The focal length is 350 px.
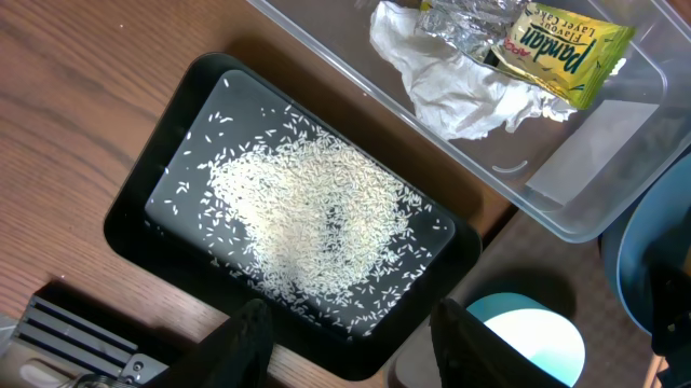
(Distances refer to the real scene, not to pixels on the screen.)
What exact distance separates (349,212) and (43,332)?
0.313 metres

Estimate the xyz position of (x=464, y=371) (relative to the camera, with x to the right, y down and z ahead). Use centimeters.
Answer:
(2.3, 3.6, 7.0)

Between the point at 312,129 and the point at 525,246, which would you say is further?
the point at 525,246

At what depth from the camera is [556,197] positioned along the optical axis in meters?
0.268

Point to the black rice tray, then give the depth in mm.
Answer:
(163,205), 313 mm

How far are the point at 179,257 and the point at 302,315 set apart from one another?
13.0cm

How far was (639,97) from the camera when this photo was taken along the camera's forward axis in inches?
9.78

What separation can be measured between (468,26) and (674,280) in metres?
0.284

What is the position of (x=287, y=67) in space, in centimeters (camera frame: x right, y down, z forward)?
(-4.9, -10.4, 28.5)

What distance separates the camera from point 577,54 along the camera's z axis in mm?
223

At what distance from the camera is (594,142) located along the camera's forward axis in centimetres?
26.9

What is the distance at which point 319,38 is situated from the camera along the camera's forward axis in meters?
0.277

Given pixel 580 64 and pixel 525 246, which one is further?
pixel 525 246

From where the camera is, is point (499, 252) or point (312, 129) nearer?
point (312, 129)

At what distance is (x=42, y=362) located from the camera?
34.5cm

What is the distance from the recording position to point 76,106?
289mm

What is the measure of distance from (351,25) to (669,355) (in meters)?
0.358

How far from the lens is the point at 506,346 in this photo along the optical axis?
65mm
